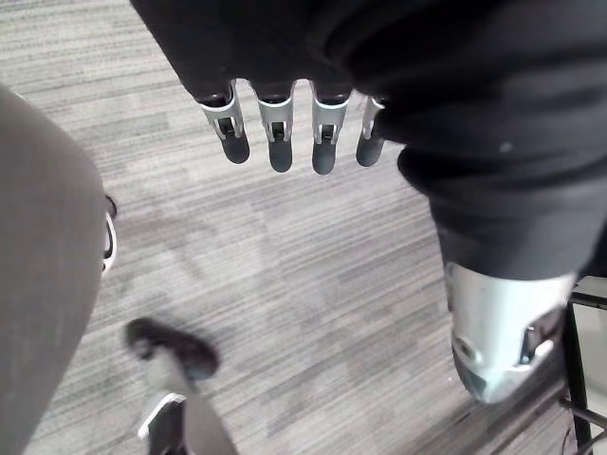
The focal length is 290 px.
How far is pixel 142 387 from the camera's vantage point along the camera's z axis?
0.48 metres

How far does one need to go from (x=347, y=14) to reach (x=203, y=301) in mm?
510

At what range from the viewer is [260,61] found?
0.297ft

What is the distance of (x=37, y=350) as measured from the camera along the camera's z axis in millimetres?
98

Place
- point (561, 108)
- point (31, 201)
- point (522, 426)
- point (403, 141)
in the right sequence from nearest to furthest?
1. point (561, 108)
2. point (403, 141)
3. point (31, 201)
4. point (522, 426)

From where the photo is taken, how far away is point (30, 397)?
0.10 m

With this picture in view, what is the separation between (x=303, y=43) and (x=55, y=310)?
0.412ft

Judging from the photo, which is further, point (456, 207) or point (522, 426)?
point (522, 426)

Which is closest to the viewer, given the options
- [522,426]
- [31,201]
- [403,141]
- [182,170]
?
[403,141]

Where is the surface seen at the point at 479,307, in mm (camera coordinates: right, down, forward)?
(42, 18, 72)

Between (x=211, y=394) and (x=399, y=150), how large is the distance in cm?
59.3

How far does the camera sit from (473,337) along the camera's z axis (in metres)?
0.08

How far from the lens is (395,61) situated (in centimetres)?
6.0

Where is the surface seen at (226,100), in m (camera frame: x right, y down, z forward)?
(-0.037, -0.059, 0.123)

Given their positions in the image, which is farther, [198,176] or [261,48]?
[198,176]

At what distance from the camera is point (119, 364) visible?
0.47 meters

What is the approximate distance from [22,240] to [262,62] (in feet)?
0.32

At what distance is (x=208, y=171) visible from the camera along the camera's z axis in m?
0.49

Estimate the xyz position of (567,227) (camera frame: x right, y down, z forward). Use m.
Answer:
(0.051, -0.002, 0.058)

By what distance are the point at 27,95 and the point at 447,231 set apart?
1.952ft

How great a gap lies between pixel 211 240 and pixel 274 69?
0.45 m

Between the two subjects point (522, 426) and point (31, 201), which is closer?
point (31, 201)

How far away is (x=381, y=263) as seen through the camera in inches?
23.79
